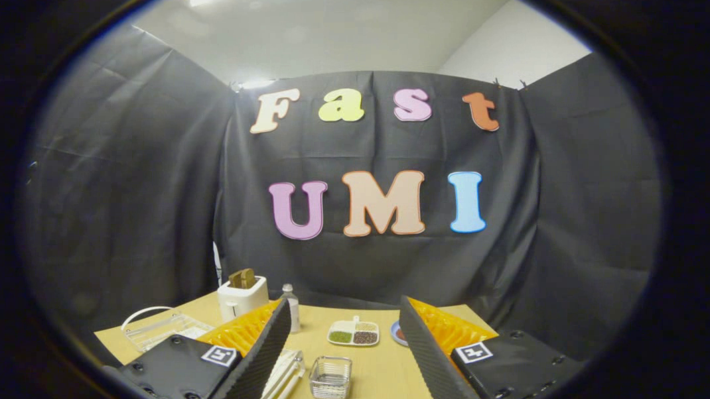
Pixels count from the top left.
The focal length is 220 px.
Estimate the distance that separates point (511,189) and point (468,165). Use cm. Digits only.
26.3
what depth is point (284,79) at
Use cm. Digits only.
109.6
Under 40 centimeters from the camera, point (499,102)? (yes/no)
no
